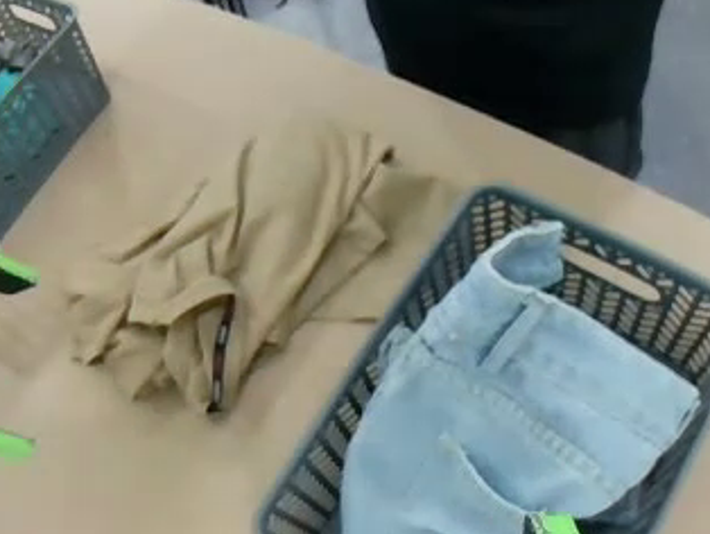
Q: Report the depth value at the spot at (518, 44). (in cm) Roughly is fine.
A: 69 cm
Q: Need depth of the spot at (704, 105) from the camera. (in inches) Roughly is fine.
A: 68 in
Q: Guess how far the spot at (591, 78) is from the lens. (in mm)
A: 713 mm
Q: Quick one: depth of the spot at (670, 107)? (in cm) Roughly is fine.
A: 177 cm
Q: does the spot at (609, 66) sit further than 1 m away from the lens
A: no
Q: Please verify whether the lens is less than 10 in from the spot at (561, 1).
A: no
